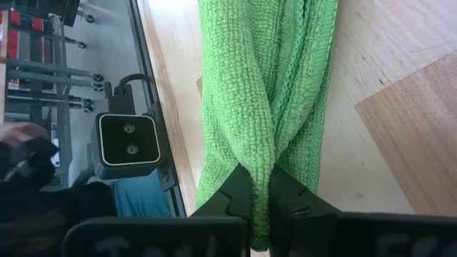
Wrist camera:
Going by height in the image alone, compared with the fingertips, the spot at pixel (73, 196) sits lower.
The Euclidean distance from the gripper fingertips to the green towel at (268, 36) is 7cm.
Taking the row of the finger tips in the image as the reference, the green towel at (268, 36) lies above it.
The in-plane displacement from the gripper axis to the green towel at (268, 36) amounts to 1cm to the right and 6cm up.
